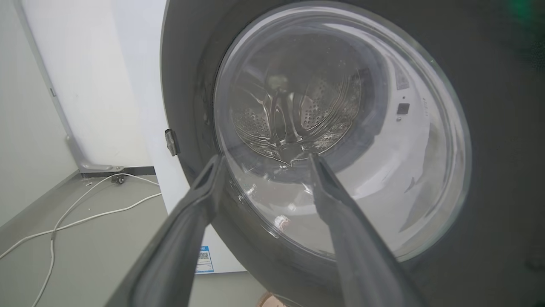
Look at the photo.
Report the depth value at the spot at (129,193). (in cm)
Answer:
The depth is 97.8 cm.
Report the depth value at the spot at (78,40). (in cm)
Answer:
The depth is 79.3 cm.
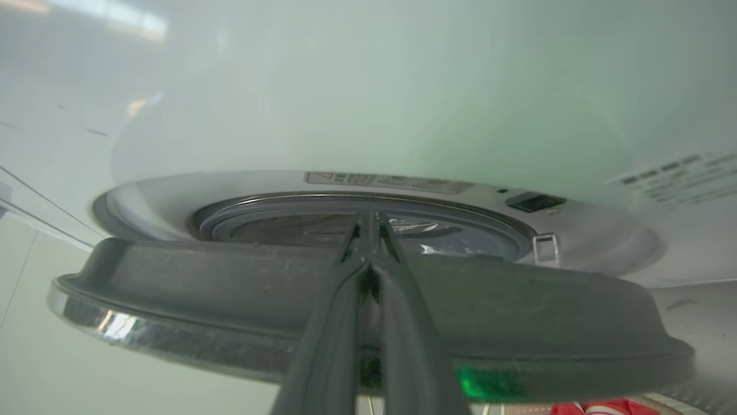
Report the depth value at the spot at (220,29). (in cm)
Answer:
The depth is 6.6 cm.
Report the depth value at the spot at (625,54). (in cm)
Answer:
The depth is 6.4 cm.
